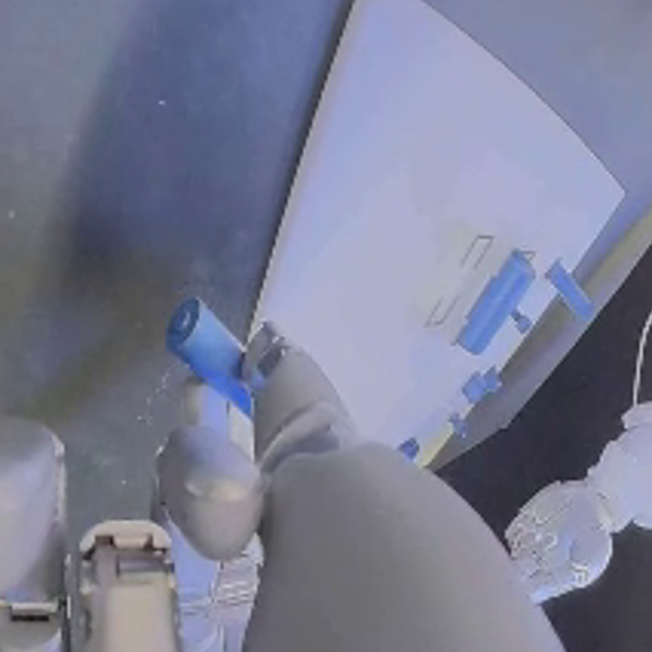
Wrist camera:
Question: In the actual world, pixel 243,231 is how far from pixel 145,133 in millimetres? Format: JSON
Answer: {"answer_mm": 49}

Question: How far from pixel 442,332 is pixel 353,371 in millimetres? Format: JSON
Answer: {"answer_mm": 64}

Question: How far away from the viewer does pixel 482,176 sit in millimetres? Format: JSON
Answer: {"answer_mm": 208}

